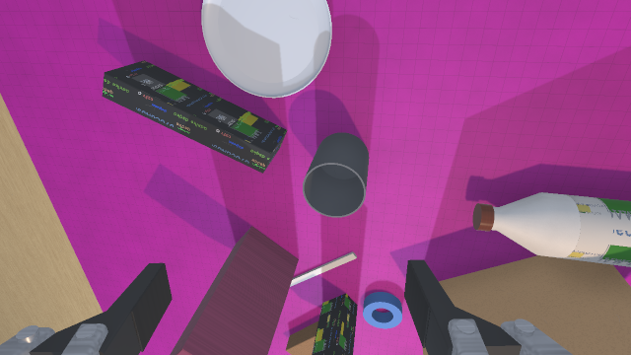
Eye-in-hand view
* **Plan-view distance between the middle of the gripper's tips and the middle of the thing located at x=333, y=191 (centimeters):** 8.9 centimetres
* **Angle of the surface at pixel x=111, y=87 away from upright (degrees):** 90°
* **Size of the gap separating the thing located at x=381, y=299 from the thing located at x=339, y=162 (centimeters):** 19.8 centimetres
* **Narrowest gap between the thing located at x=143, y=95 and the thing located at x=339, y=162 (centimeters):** 4.2 centimetres
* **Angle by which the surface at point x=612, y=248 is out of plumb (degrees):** 86°
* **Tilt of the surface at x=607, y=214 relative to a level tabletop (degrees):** 63°
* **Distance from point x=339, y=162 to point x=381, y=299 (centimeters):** 26.7 centimetres
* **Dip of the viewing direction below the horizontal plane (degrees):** 59°
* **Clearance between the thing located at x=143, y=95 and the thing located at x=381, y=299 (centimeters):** 26.6 centimetres
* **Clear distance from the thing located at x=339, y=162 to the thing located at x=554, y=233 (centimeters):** 12.8 centimetres
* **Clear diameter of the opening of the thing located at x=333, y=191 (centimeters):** 6.1 centimetres
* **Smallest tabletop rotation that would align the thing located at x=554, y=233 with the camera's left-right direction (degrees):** 1°
